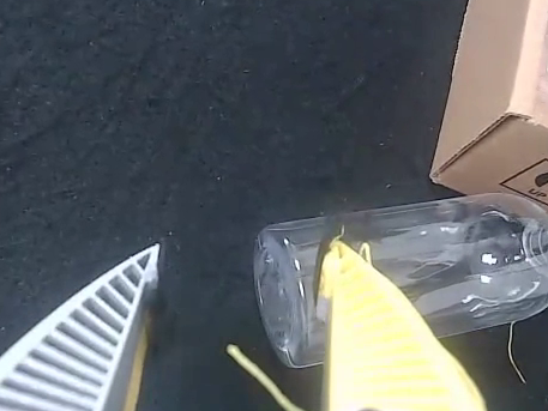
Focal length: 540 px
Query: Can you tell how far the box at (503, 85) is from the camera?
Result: About 7.2 in.
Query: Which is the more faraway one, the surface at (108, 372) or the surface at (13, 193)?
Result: The farther one is the surface at (13, 193).
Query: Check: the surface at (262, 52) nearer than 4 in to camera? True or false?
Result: false
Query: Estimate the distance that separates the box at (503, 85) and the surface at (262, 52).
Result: 3.7 in
